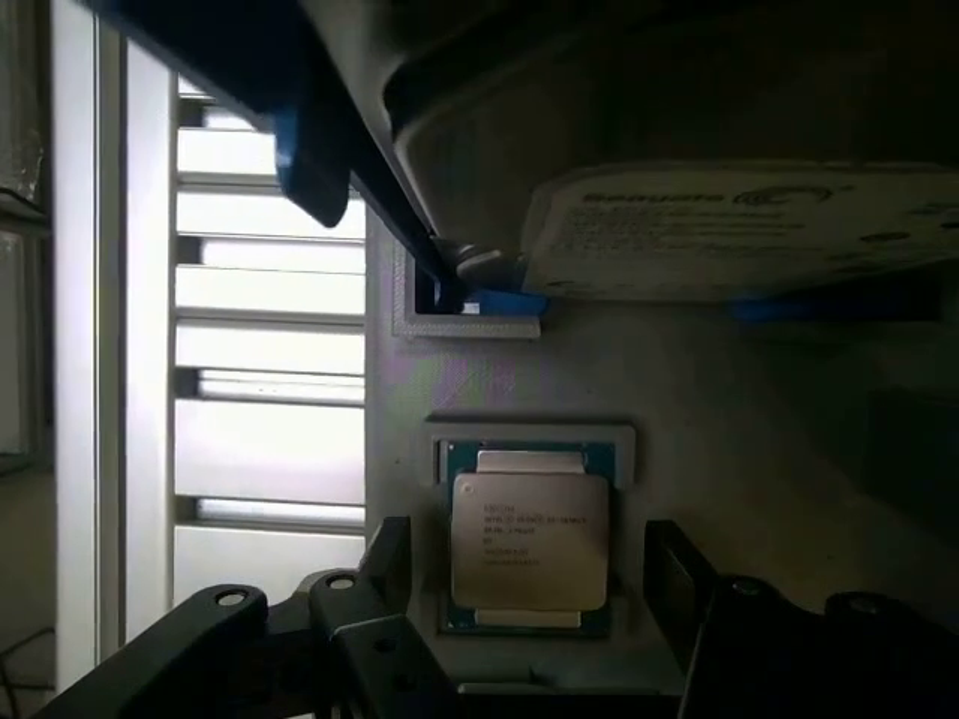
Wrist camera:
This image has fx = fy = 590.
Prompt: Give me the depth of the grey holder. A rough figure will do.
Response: 6 inches.

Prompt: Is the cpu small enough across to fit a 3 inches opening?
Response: Yes.

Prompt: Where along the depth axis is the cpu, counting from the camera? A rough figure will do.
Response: 6 inches.

